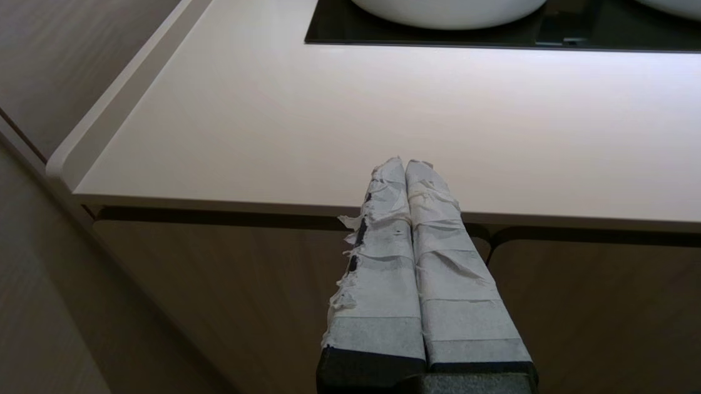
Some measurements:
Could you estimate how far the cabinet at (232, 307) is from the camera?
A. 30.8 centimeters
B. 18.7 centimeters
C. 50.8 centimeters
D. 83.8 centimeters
C. 50.8 centimeters
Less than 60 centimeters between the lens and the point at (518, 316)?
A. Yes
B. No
A. Yes
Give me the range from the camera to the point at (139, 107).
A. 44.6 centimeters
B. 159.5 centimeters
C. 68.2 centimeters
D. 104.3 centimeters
A. 44.6 centimeters
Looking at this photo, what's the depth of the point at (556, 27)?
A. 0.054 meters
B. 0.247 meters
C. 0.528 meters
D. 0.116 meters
C. 0.528 meters
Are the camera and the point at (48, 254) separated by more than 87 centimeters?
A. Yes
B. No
B. No
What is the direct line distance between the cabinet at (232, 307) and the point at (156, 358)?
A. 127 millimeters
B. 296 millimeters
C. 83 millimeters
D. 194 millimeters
D. 194 millimeters
